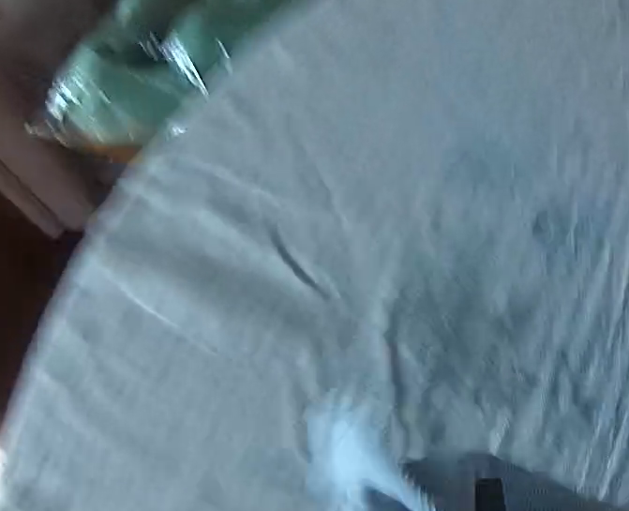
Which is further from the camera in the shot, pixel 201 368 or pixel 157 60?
pixel 157 60

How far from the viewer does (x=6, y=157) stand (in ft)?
3.637

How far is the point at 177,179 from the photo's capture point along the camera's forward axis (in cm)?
29.1

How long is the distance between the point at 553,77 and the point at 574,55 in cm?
2.3

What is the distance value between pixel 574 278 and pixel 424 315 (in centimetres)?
6.3

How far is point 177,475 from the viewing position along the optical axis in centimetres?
21.9

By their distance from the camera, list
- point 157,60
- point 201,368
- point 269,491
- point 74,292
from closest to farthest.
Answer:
point 269,491 < point 201,368 < point 74,292 < point 157,60

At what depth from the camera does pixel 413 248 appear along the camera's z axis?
0.239 m

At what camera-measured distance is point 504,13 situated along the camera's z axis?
30.0cm

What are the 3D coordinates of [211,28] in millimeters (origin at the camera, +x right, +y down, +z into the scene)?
(-108, -217, 521)

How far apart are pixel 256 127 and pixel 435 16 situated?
0.120 m

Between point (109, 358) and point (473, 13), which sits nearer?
point (109, 358)

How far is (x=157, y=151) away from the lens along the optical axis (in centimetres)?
30.5

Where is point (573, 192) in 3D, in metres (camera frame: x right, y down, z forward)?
(0.112, -0.030, 0.235)

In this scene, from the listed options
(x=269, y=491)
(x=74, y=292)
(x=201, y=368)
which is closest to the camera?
(x=269, y=491)

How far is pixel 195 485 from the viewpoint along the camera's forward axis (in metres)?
0.216

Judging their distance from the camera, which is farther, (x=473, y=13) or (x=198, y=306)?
(x=473, y=13)

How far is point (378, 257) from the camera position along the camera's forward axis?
0.792ft

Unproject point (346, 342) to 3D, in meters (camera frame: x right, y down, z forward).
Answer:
(0.012, 0.034, 0.227)

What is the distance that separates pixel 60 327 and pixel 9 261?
1.324 meters

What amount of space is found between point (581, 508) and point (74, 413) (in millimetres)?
221

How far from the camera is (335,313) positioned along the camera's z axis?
0.768 feet

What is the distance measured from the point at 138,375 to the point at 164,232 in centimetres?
7.1
